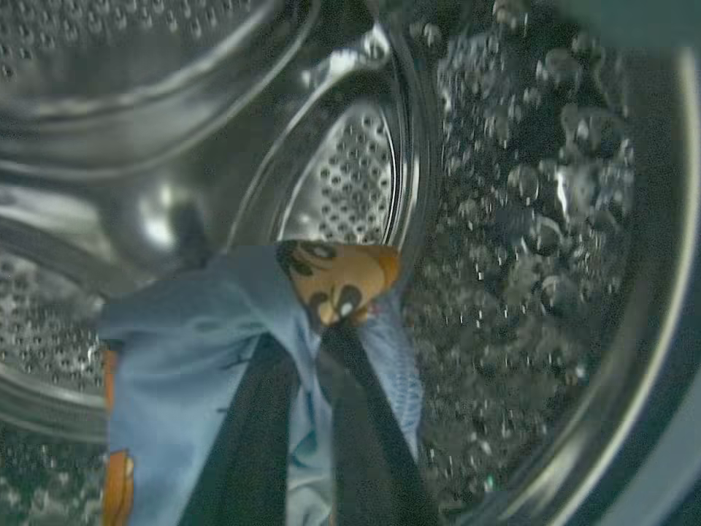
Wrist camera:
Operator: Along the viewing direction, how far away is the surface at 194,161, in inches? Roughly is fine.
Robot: The range from the camera to the surface at 194,161 is 12 in.
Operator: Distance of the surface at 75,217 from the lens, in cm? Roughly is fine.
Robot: The surface at 75,217 appears at a camera distance of 28 cm.
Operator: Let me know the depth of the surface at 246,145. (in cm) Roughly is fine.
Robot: The distance from the camera to the surface at 246,145 is 30 cm.
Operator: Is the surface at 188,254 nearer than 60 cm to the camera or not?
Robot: yes
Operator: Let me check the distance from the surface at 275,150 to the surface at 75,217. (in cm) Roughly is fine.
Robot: The direct distance between the surface at 275,150 and the surface at 75,217 works out to 18 cm.
